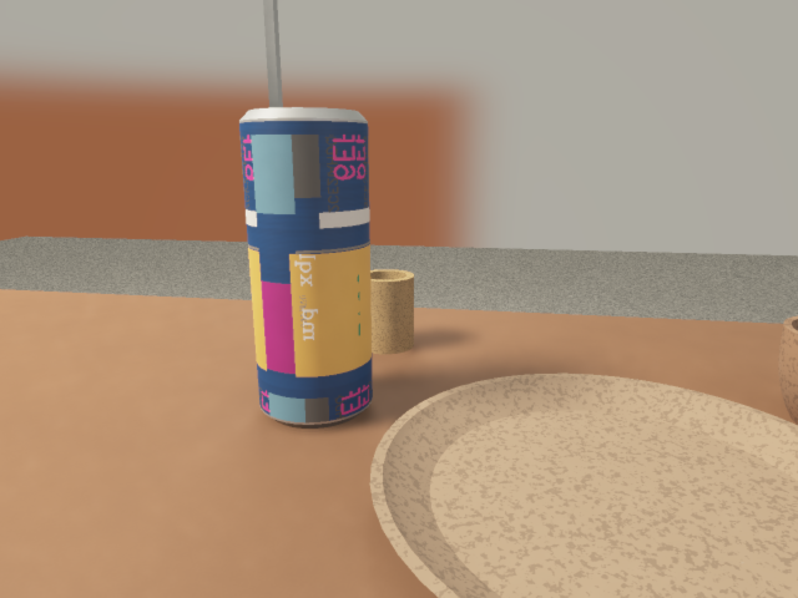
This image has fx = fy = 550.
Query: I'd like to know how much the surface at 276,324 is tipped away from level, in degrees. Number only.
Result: 90
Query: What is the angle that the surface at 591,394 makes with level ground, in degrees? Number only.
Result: 30
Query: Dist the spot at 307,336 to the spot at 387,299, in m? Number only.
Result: 0.102
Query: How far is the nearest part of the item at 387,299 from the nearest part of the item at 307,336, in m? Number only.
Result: 0.049
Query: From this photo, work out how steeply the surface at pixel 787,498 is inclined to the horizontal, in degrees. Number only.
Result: 0
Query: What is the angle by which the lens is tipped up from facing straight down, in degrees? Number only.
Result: 75
